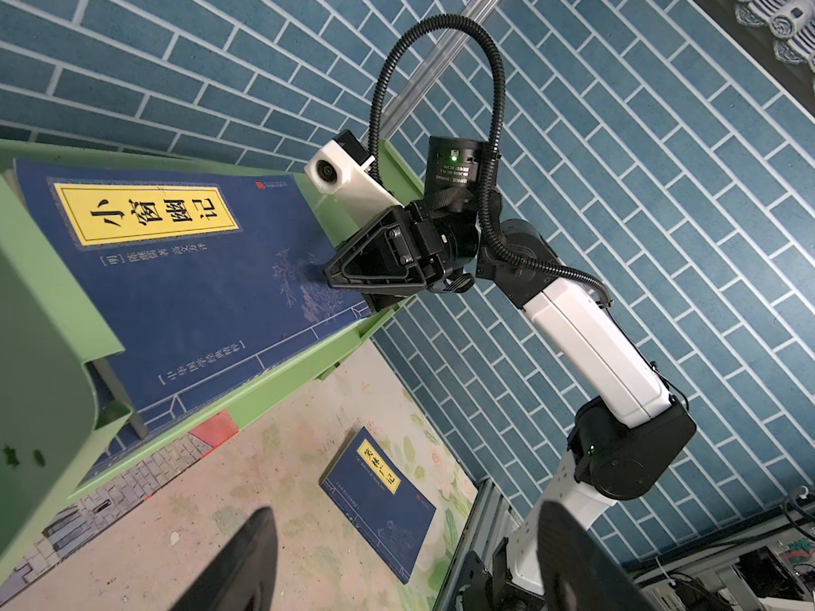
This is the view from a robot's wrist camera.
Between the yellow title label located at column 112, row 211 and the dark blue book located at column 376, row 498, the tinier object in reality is the yellow title label.
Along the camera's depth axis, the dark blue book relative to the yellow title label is farther.
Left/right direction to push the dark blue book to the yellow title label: left.
